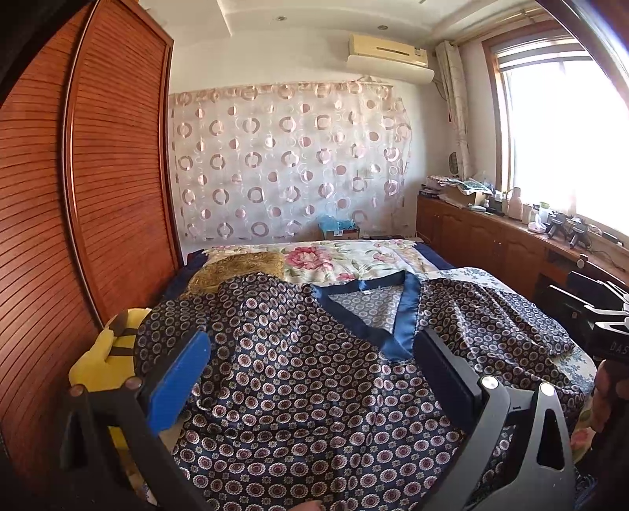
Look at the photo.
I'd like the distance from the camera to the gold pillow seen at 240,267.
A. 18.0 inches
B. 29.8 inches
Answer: A
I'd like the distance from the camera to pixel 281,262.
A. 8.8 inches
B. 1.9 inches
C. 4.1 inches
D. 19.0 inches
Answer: D
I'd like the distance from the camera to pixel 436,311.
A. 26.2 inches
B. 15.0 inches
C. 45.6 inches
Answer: B
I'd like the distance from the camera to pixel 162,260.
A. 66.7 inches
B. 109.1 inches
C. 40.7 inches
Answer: C
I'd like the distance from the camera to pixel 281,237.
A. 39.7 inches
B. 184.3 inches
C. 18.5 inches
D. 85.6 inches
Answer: D
